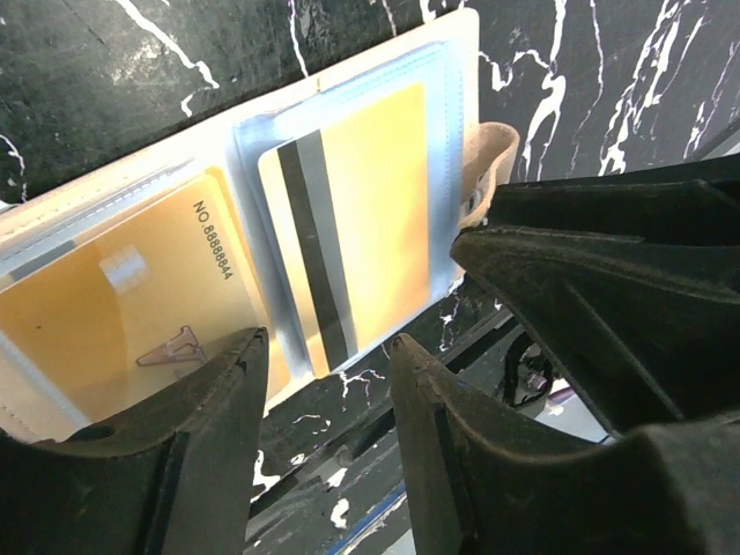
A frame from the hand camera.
The photo places the surface at (673,94) at a depth of 27.2cm.
Comparing the surface at (308,384) with the numbered card near (119,312), the nearer to the camera is the numbered card near (119,312).
The distance between the camera and the surface at (235,391) comes out to 10.0cm.
